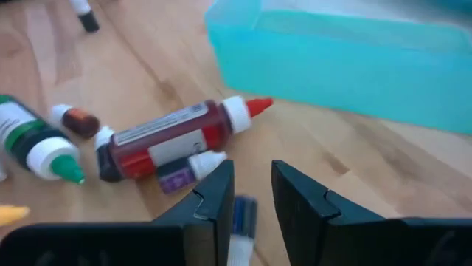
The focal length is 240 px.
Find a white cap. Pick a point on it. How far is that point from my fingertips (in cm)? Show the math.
Where the fingertips would meet: at (258, 173), depth ≈ 10.9 cm
White cap: at (234, 106), depth ≈ 17.7 cm
Ahead = object depth − fingertip depth = 17.7 − 10.9 = 6.8 cm
Right of the fingertips ≈ -1.0 cm
Down from the fingertips ≈ -3.8 cm
Straight-line distance = √(ahead² + right² + down²) = √(6.8² + (-1.0)² + (-3.8)²) = 7.9 cm
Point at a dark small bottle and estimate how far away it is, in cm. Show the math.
Pixel: (69, 117)
Edge pixels: (70, 129), (80, 108)
Apparent span = √((80 − 70)² + (129 − 108)²) = 23 px
True span ≈ 1.8 cm
Distance from the camera = focal length × true span / apparent span = 240 × 1.8 / 23 = 18.8 cm
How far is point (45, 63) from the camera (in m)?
0.274
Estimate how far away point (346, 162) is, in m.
0.176
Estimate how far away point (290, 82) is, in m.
0.197
